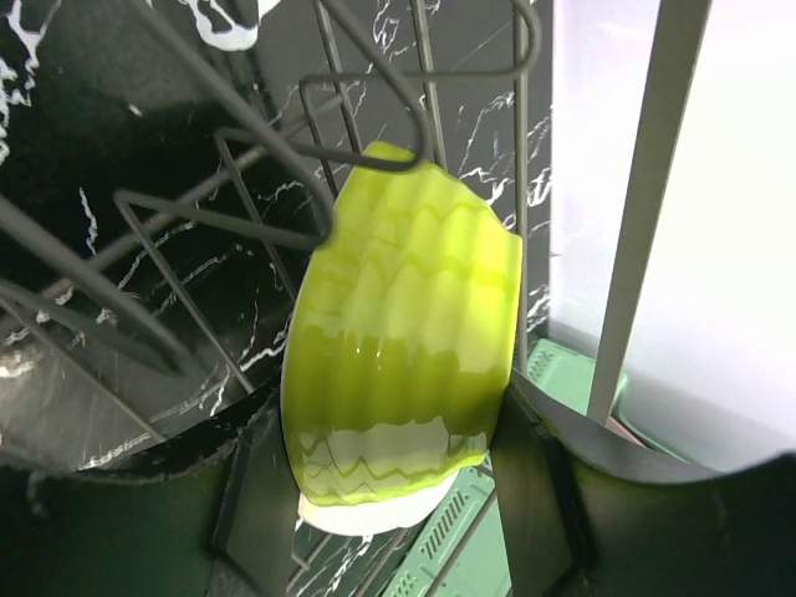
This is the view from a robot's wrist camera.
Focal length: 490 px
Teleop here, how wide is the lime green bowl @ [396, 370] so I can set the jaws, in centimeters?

Around 5.1 cm, I'd say.

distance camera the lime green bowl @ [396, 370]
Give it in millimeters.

I'd say 102 mm.

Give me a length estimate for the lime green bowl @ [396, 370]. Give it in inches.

close to 3.3 in

